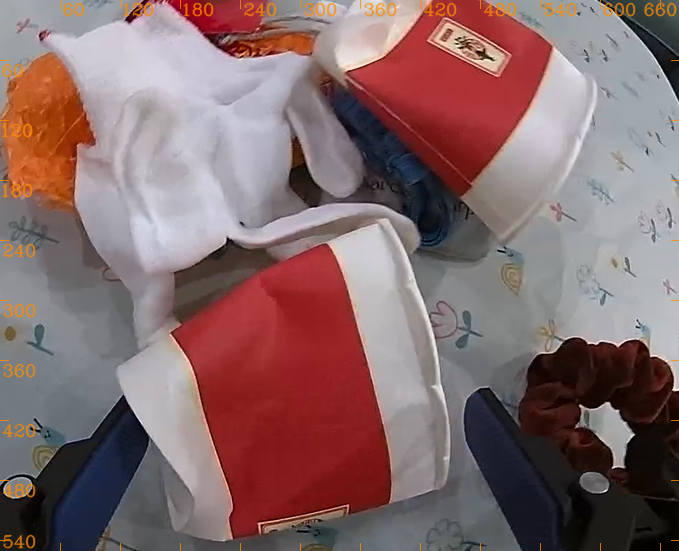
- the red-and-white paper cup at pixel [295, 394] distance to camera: 10.6 cm
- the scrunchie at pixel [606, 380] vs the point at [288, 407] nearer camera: The point at [288, 407]
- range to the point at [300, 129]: 13.4 cm
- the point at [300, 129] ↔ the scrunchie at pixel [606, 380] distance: 14.0 cm
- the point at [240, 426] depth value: 10.2 cm
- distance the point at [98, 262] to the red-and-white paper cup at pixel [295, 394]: 8.8 cm
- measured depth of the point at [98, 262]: 13.8 cm
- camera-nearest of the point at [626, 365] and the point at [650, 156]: The point at [626, 365]
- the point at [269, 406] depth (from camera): 10.4 cm
